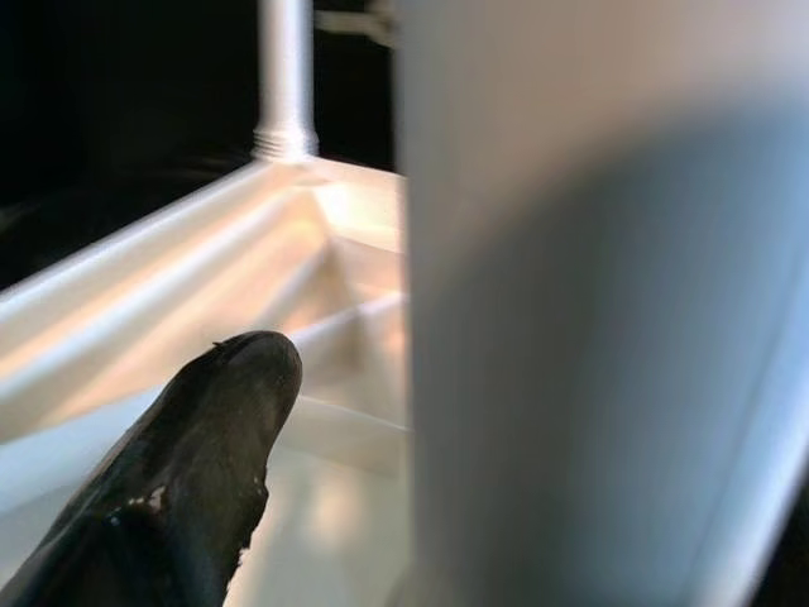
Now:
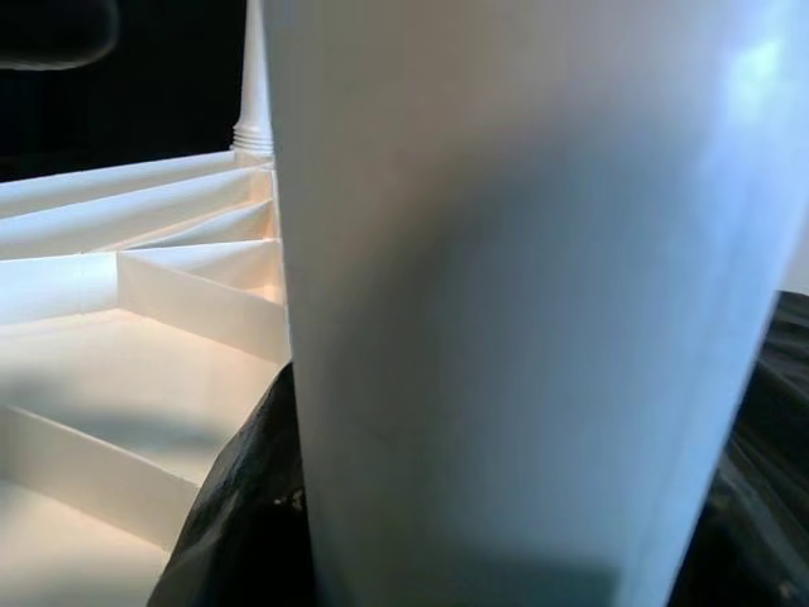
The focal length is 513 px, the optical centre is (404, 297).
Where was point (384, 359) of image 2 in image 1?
out of view
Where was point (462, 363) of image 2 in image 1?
out of view
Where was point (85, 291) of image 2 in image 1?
hidden
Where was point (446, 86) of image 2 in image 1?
out of view
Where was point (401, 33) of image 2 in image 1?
out of view
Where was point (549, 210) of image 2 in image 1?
out of view
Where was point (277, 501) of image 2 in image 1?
out of view
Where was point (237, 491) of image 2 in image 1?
on the gripper
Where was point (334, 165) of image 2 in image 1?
out of view
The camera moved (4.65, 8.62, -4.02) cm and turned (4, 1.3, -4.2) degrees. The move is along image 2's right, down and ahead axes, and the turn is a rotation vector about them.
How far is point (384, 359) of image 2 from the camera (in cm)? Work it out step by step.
Same point in image 1: out of view, so can't triangulate
Estimated depth: about 5.3 cm
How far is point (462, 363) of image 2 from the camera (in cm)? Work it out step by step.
Same point in image 1: out of view, so can't triangulate
Estimated depth: about 5.2 cm
